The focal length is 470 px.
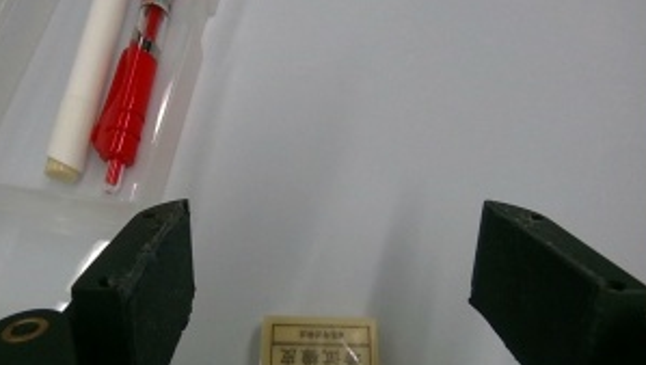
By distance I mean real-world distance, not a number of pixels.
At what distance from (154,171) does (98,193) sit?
20 millimetres

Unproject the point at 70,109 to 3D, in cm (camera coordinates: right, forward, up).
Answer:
(-8.8, 15.9, 2.6)

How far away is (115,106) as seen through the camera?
0.531ft

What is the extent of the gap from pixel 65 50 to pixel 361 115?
0.121m

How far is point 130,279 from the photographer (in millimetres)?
68

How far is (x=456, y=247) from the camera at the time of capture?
0.156 meters

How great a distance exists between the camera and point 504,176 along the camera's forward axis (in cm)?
16.8

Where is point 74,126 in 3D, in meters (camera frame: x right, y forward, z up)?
(-0.086, 0.157, 0.019)

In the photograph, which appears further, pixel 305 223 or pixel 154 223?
pixel 305 223

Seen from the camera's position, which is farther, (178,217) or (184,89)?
(184,89)

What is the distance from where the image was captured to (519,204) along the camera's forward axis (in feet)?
0.538

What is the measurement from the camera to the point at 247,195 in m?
0.161

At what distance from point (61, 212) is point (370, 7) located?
5.72 inches

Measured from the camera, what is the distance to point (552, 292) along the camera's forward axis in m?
0.079

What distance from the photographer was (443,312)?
0.146m

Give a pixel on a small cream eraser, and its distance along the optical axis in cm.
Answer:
(318, 359), 12.4 cm

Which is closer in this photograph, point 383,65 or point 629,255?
point 629,255

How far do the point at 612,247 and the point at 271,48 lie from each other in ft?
0.464
